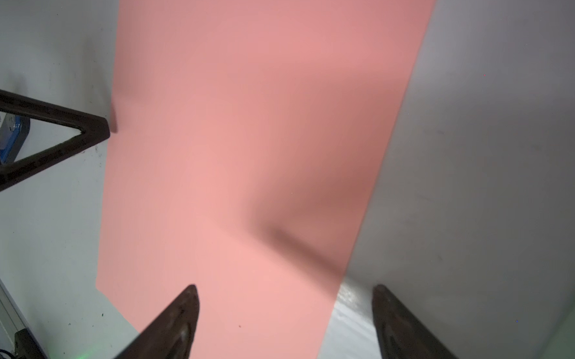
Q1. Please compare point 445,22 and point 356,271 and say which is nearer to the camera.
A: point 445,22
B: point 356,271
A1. A

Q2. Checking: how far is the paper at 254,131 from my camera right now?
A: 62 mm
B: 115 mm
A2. B

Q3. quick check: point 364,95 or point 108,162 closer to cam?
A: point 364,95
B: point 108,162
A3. A

